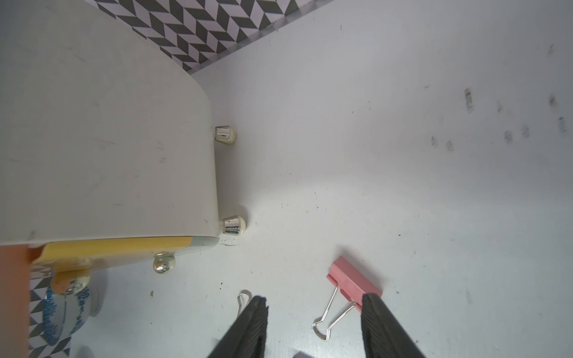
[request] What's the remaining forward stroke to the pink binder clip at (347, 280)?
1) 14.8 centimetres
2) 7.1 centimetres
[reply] 2
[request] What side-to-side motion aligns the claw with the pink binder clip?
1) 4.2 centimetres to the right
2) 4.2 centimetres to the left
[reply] 1
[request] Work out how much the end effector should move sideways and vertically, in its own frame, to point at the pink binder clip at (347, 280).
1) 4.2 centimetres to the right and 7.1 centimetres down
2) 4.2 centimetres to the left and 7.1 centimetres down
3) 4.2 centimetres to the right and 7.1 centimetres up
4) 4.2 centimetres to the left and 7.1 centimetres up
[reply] 1
